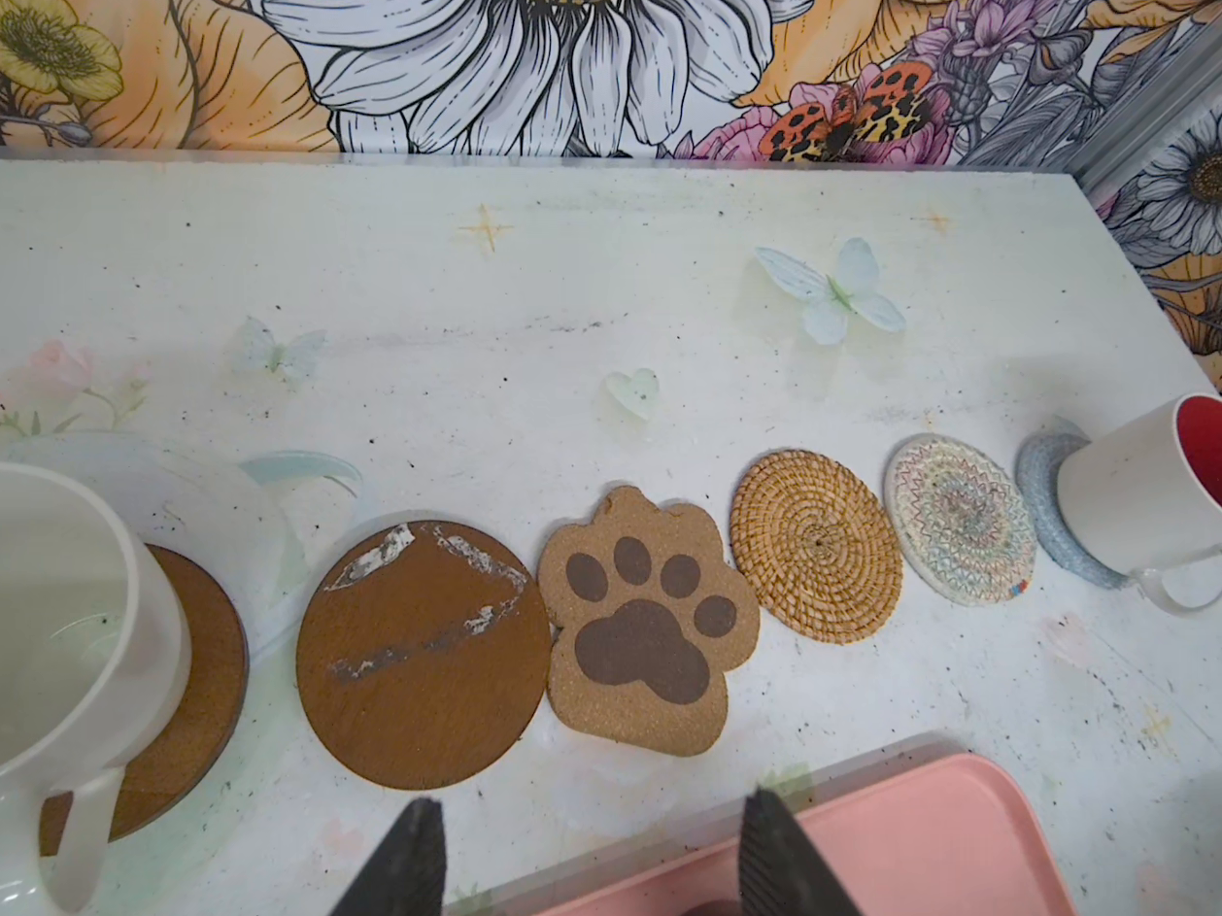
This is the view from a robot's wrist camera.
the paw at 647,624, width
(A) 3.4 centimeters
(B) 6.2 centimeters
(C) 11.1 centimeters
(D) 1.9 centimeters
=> C
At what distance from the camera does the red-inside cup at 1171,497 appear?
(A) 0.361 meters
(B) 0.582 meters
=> A
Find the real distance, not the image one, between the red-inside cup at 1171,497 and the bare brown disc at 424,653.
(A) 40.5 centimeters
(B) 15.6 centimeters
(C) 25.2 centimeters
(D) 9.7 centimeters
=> A
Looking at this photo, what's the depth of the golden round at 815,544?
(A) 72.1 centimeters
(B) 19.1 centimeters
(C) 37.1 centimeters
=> C
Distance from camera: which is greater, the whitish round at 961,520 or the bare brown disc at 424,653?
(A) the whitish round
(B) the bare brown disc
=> A
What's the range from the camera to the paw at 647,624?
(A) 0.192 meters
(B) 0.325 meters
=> B
